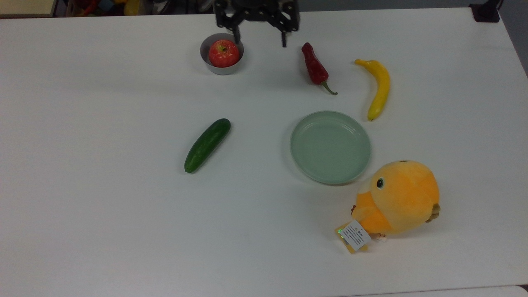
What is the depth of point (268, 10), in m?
0.630
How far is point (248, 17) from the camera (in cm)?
65.2
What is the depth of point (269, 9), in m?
0.628
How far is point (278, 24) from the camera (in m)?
0.647
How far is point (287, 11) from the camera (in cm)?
62.6
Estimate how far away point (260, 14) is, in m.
0.630
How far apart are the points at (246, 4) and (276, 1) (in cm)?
5.9
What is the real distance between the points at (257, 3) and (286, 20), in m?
0.093
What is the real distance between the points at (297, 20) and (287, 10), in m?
0.045
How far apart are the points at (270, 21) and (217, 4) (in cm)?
9.6
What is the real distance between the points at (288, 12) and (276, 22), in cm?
3.0
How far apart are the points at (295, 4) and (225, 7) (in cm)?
12.2
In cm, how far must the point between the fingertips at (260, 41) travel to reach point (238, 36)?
4.5
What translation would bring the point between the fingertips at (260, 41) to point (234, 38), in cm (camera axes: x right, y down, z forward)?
-5.0, -0.4, -1.2
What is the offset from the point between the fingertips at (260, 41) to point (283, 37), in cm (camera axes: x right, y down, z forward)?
4.2, 0.2, -3.6
